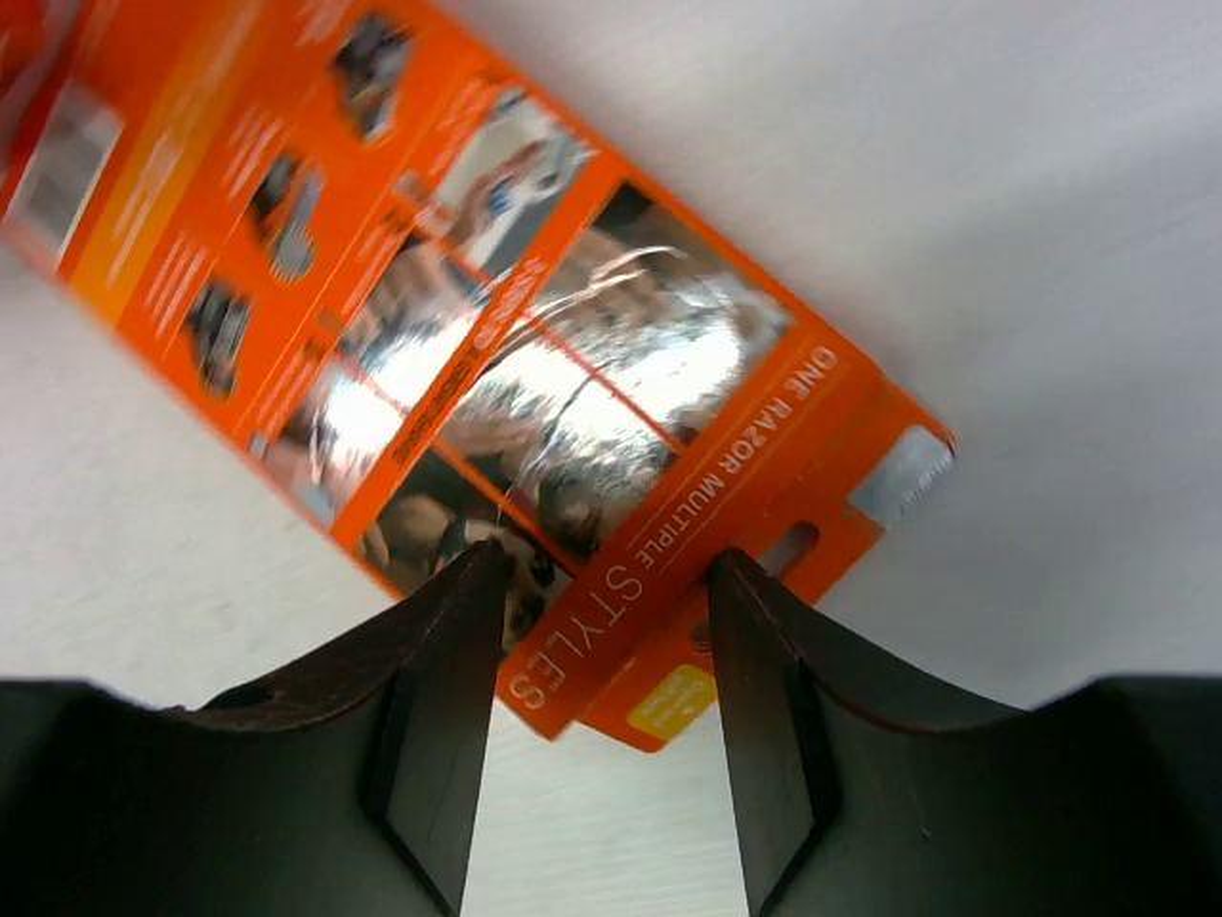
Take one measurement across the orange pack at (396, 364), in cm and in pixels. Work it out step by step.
True span ≈ 9.6 cm
Edges: (280, 490), (604, 142)
Span in the image = √((604 − 280)² + (490 − 142)²) = 475 px
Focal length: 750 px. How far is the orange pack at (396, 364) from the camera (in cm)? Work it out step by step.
Distance = focal length × true span / span in the image = 750 × 9.6 / 475 = 15.2 cm
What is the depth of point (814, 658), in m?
0.09
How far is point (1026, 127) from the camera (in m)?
0.14
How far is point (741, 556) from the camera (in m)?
0.13
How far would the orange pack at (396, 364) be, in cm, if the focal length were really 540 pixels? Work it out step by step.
Distance = focal length × true span / span in the image = 540 × 9.6 / 475 = 10.9 cm
